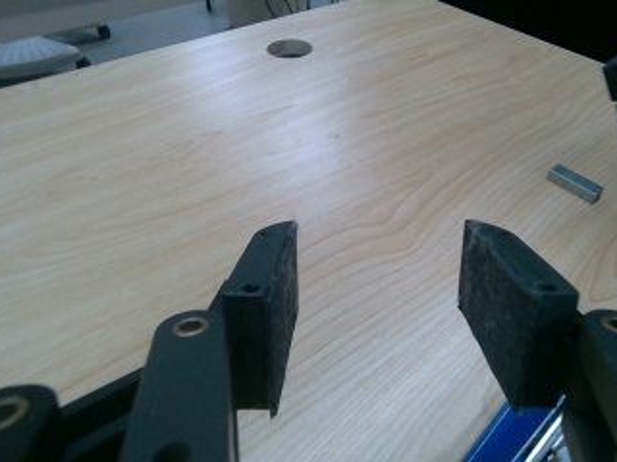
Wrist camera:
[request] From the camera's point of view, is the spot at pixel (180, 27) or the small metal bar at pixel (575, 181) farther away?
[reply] spot at pixel (180, 27)
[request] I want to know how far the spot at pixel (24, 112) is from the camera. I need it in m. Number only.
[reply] 0.377
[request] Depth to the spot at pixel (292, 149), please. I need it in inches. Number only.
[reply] 13.0
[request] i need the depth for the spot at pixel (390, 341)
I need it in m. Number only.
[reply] 0.212
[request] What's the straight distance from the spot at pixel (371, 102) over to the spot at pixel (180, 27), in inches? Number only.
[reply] 78.4
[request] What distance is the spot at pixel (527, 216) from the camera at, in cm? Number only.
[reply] 27.0
